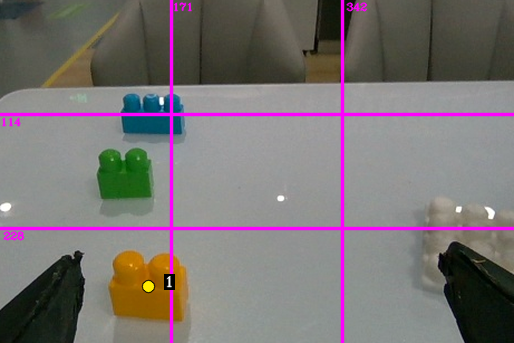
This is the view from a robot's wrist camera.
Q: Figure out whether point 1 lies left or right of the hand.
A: left
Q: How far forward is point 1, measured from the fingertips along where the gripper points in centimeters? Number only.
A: 19.3
